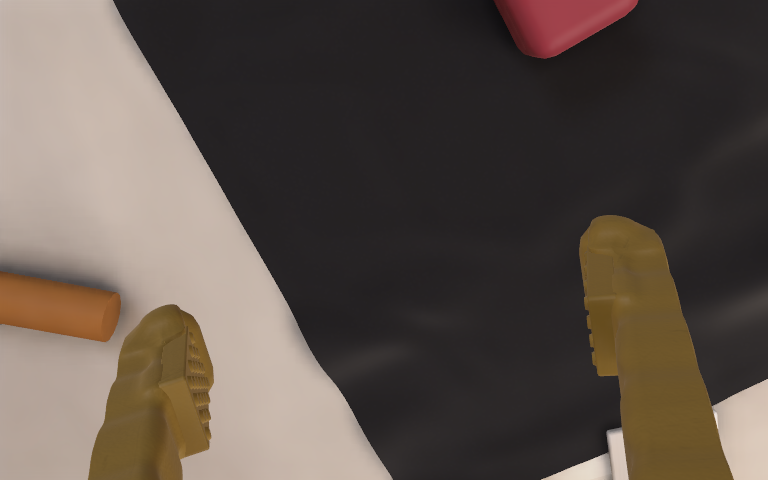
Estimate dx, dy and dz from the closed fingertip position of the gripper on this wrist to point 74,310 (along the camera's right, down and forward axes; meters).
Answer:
(-0.167, 0.021, 0.184)

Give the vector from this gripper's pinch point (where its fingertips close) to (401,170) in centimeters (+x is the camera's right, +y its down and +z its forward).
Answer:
(0.8, -5.4, 18.6)

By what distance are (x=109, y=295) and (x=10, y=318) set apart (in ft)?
0.17

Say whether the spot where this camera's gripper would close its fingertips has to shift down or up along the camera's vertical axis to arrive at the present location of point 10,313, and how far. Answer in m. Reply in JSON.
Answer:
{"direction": "down", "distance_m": 0.023}

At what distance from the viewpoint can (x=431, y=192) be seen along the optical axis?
36.3cm

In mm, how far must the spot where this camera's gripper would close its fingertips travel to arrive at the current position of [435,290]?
206

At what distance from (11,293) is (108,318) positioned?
1.99 inches

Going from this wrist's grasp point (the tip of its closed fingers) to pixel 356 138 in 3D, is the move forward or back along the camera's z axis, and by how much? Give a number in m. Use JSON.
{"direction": "forward", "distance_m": 0.181}

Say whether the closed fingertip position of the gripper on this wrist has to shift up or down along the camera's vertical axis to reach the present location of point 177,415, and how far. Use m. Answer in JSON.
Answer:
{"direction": "down", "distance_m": 0.020}

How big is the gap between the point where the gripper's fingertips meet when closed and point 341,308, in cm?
21.0

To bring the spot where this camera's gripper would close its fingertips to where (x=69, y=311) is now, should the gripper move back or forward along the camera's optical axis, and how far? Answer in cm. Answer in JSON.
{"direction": "forward", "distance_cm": 18.3}

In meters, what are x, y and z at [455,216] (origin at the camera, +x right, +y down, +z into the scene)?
(0.039, -0.013, 0.367)

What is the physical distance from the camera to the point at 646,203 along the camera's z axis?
1.193 ft

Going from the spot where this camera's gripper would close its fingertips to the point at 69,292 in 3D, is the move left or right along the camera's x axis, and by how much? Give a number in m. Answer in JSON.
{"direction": "left", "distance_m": 0.172}

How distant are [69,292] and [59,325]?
0.02 m

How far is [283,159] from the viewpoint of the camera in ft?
1.17

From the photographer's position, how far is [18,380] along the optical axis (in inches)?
15.66

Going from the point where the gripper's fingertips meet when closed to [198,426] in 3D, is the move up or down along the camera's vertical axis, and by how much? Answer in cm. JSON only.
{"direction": "down", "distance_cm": 2.2}

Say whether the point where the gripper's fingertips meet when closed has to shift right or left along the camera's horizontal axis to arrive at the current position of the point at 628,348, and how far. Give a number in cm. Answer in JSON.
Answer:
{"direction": "right", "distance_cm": 3.9}

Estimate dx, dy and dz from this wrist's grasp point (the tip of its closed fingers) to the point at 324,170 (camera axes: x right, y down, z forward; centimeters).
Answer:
(-3.4, -5.4, 18.7)
